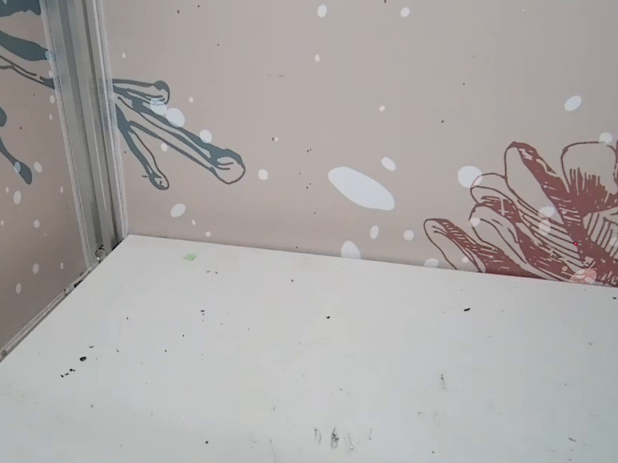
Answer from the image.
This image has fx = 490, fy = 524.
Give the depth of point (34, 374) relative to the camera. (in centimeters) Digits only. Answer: 29.8
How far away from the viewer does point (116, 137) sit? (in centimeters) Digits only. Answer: 50.5
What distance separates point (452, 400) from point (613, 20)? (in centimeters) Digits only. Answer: 29.6
